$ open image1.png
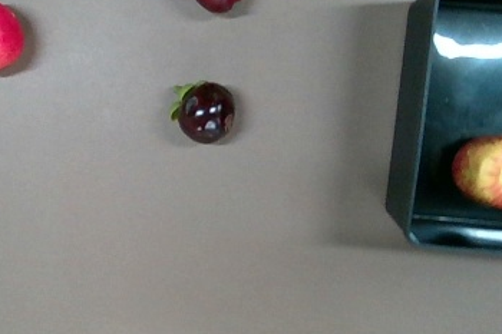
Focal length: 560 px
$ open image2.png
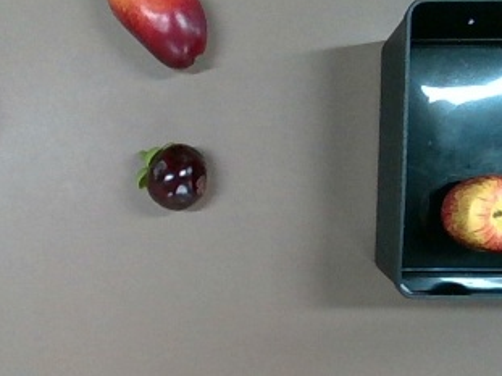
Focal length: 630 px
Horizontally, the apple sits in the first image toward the right.
